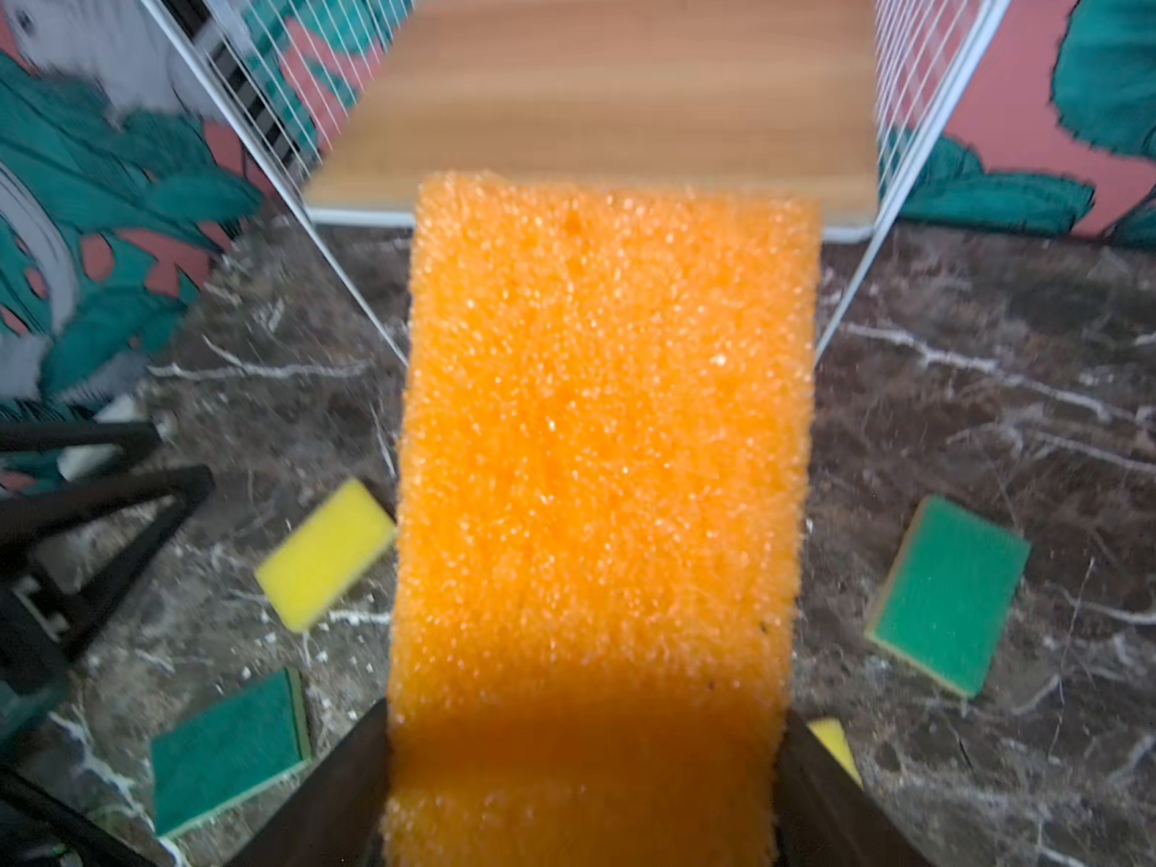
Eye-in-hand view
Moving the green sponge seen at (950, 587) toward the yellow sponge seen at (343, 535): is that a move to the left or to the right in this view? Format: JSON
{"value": "left"}
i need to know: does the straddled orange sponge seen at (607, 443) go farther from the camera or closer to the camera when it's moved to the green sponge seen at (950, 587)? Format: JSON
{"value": "farther"}
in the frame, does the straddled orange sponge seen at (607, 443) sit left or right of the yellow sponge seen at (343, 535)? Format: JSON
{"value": "right"}
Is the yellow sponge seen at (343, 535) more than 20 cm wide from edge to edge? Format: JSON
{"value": false}
